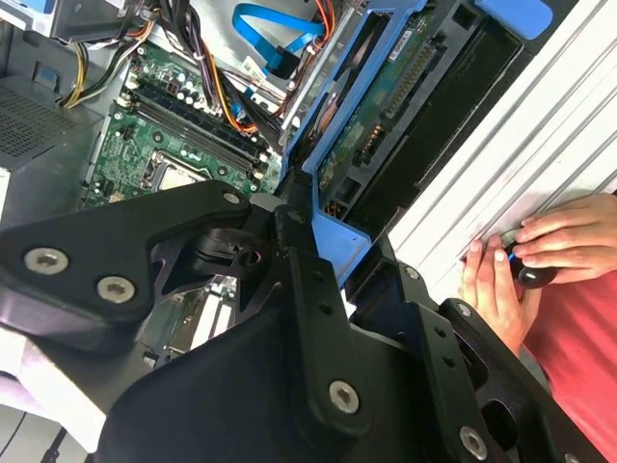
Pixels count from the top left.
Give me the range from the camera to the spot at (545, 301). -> The spot at (545, 301) is at a depth of 24.2 inches.
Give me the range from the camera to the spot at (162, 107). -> The spot at (162, 107) is at a depth of 15.0 inches.
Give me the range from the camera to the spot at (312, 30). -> The spot at (312, 30) is at a depth of 11.0 inches.
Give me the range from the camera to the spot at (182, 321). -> The spot at (182, 321) is at a depth of 17.7 inches.
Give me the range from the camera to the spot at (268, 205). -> The spot at (268, 205) is at a depth of 5.0 inches.
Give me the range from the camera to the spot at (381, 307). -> The spot at (381, 307) is at a depth of 4.9 inches.
